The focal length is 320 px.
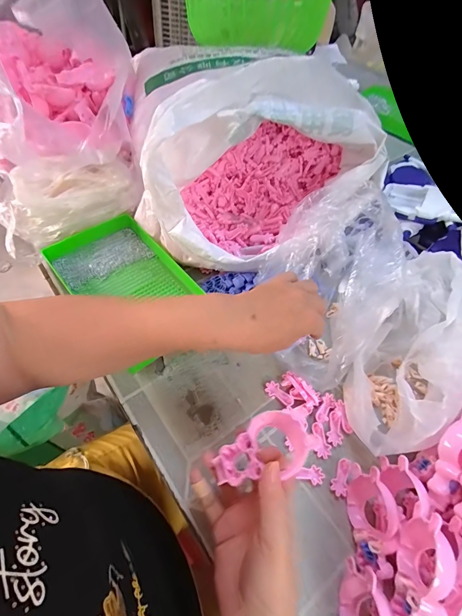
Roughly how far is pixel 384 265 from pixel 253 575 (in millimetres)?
328

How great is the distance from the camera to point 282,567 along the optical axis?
245mm

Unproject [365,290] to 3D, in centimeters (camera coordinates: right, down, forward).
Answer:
(16.5, -2.2, 39.0)

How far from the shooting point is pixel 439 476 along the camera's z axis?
12.81 inches

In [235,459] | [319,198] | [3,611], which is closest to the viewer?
[3,611]

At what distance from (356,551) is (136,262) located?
0.465 m

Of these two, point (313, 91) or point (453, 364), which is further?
point (313, 91)

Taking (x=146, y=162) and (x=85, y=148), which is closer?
(x=146, y=162)

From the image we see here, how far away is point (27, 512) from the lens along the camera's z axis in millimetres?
185

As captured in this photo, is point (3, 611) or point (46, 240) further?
point (46, 240)

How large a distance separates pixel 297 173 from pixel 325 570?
0.597m

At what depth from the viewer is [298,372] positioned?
16.56 inches

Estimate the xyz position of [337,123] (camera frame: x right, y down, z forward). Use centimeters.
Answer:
(14.9, -25.8, 44.4)

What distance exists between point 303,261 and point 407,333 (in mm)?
173

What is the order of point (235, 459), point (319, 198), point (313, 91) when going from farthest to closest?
1. point (313, 91)
2. point (319, 198)
3. point (235, 459)

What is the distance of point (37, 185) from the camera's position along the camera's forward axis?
50.4 cm

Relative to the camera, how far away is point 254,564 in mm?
248

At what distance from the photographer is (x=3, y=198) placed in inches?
20.09

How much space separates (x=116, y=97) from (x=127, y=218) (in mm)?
172

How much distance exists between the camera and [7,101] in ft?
1.578

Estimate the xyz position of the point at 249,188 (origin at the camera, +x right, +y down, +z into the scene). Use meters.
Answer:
(0.036, -0.226, 0.600)

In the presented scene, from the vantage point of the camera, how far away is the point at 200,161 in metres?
0.461

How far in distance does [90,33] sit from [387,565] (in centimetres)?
84.7
